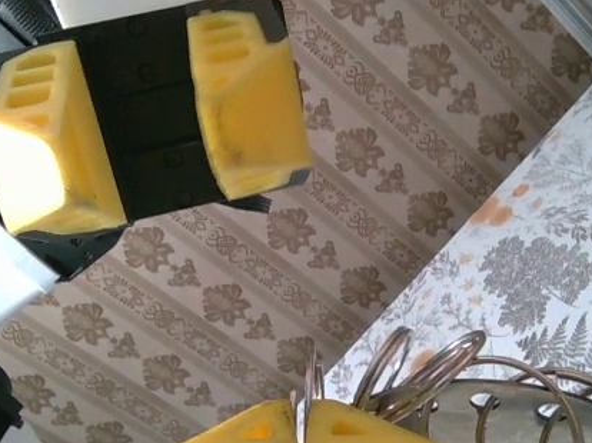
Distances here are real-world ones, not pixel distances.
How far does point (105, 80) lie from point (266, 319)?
2.133 feet

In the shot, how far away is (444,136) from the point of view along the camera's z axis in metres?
0.753

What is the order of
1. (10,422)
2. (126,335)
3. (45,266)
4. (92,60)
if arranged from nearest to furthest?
(92,60)
(45,266)
(10,422)
(126,335)

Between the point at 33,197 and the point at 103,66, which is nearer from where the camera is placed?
the point at 33,197

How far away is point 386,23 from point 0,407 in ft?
1.928

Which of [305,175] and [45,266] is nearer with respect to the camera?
[305,175]

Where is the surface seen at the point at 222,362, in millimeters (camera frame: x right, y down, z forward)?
(-108, 206, 820)

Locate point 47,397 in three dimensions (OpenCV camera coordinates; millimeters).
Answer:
(-361, 256, 807)

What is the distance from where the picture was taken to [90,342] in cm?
78.7

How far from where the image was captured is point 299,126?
14.3 centimetres

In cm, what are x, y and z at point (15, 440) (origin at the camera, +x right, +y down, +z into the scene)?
(-21.7, 17.0, 42.8)

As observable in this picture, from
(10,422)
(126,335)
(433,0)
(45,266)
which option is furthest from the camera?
(126,335)

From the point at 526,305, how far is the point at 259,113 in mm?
484

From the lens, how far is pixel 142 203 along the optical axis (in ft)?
0.643

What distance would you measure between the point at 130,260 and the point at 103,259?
3.6 centimetres

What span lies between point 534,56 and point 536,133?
0.104 m

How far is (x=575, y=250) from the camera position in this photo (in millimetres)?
535

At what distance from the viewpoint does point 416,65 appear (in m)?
0.719

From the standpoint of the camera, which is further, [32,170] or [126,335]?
[126,335]

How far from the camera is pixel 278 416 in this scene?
8.5 centimetres

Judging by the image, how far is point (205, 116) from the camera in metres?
0.120

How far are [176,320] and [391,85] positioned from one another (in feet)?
1.434

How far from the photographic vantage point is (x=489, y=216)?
68.8cm
